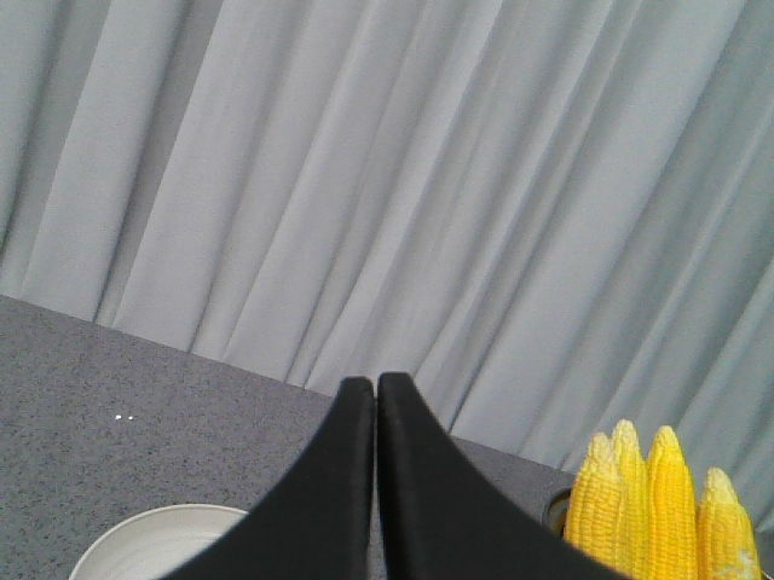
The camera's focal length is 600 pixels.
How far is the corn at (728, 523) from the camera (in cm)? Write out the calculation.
True size: about 4.0 cm
Opposite edges: (698, 523), (750, 523)
Size in pixels = 750 - 698 = 52 px
Depth = focal length * true size / size in pixels = 600 * 4.0 / 52 = 46.2 cm
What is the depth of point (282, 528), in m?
0.069
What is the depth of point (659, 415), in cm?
88.8
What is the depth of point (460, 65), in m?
0.707
